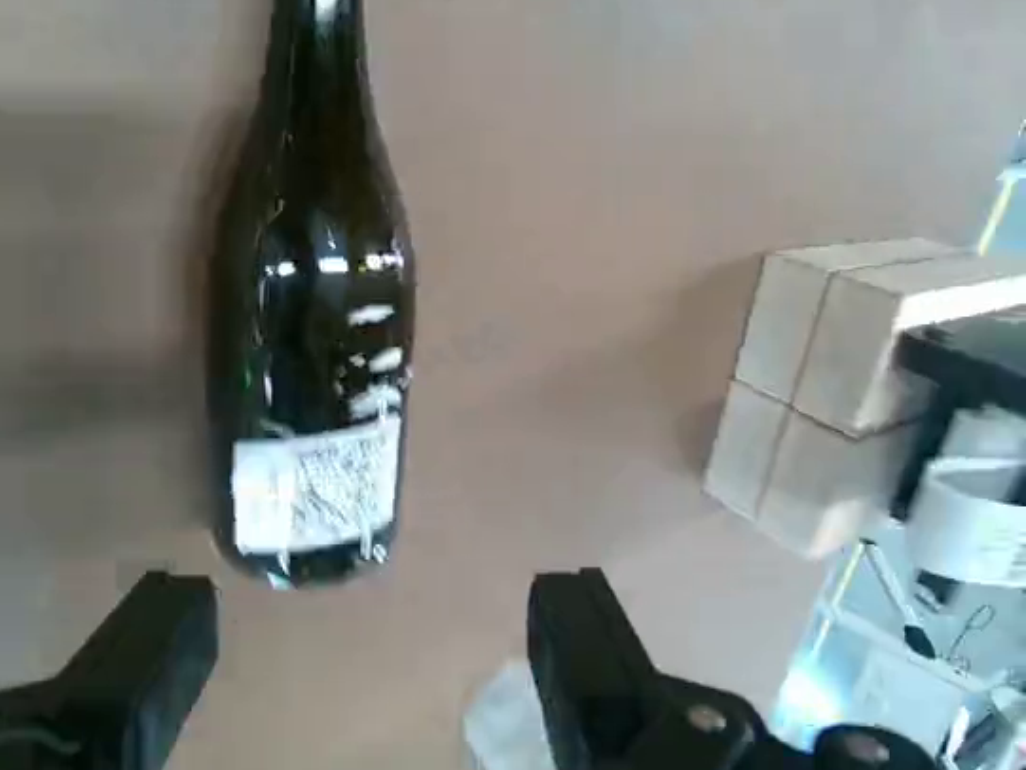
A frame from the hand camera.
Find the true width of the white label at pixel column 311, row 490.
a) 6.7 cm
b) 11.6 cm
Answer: a) 6.7 cm
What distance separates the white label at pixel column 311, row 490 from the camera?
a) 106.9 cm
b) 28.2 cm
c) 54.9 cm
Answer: b) 28.2 cm
